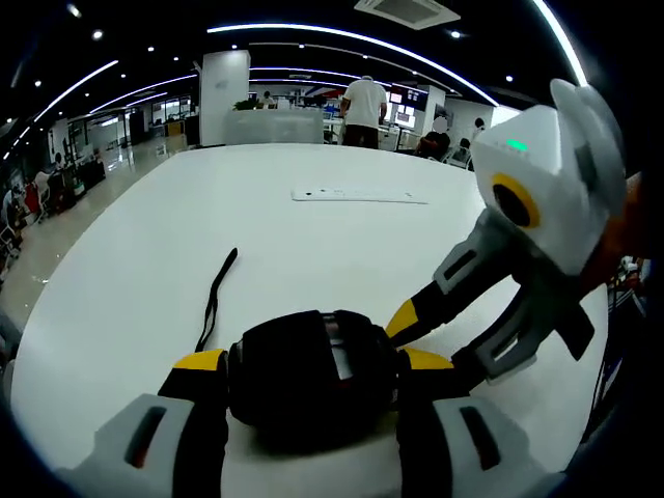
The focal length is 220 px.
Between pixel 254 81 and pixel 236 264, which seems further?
pixel 254 81

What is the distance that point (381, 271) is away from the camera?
24.4 cm

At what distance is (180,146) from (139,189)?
5209 mm

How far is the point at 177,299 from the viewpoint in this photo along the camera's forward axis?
0.176m

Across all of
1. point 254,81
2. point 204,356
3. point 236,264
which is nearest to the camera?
point 204,356

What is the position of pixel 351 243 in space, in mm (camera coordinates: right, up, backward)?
(37, 14, -282)

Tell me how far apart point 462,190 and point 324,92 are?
589.1 cm

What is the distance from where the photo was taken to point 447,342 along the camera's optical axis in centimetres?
16.8

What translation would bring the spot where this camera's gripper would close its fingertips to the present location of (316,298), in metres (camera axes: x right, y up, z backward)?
(-0.009, 0.017, -0.087)

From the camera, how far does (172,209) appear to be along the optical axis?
1.042 feet

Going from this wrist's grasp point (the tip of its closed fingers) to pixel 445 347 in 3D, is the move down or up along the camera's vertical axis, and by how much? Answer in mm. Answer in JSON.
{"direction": "down", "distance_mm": 27}

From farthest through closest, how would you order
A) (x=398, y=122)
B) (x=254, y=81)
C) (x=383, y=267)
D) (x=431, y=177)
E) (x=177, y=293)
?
1. (x=254, y=81)
2. (x=398, y=122)
3. (x=431, y=177)
4. (x=383, y=267)
5. (x=177, y=293)

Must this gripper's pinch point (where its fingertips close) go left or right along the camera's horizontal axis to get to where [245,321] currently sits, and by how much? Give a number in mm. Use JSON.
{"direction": "left", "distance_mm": 69}

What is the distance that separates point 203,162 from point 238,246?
0.504 metres

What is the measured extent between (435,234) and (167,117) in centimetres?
624.5

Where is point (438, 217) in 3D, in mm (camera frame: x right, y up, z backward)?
(235, 75, -396)

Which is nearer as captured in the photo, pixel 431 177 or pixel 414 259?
pixel 414 259

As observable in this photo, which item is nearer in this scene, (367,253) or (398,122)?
(367,253)

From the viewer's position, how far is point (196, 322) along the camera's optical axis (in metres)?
0.161

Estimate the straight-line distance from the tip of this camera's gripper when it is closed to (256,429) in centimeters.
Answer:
7.3

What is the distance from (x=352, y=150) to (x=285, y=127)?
0.329 m

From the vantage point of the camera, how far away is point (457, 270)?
0.128 meters

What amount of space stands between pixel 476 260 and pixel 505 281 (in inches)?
9.20

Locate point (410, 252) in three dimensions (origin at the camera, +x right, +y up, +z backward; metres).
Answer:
(0.119, 0.002, -0.280)

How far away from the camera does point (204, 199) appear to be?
0.351 m

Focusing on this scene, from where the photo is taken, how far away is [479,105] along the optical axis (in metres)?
3.808

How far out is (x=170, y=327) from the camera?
0.495 ft
